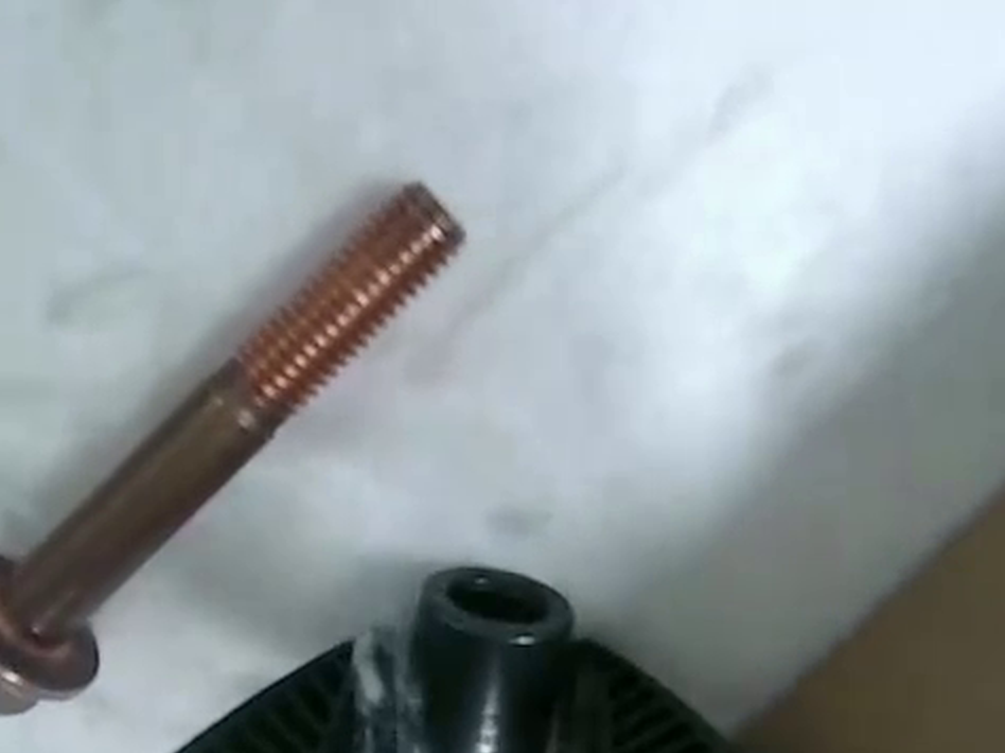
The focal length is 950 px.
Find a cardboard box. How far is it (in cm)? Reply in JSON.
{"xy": [965, 718], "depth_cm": 9.4}
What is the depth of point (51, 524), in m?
0.11
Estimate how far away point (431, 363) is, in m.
0.10
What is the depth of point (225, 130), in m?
0.10
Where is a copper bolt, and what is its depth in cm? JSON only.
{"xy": [181, 478], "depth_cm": 9.9}
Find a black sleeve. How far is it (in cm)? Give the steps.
Pixel: (475, 739)
Endpoints: (394, 716), (549, 737)
Size in pixels = √((549 − 394)² + (737 − 716)²) = 156 px
Real size ≈ 1.8 cm
Distance from the camera = focal length × real size ÷ size in pixels = 950 × 1.8 ÷ 156 = 11.0 cm
